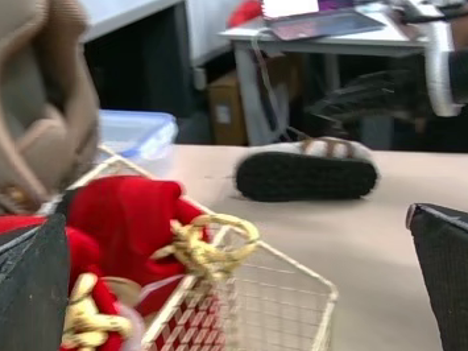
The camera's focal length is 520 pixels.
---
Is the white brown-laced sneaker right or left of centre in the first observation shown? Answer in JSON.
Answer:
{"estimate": "right"}
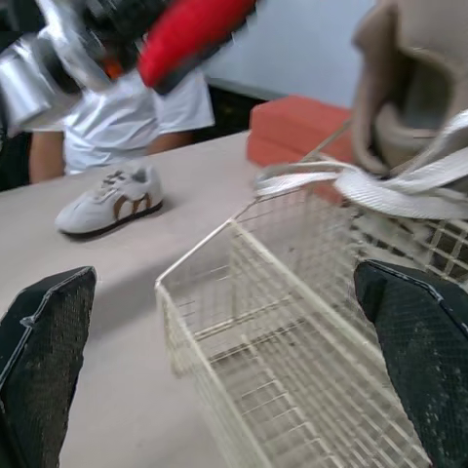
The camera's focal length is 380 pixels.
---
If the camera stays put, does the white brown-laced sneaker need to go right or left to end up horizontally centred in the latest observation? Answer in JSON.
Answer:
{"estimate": "right"}
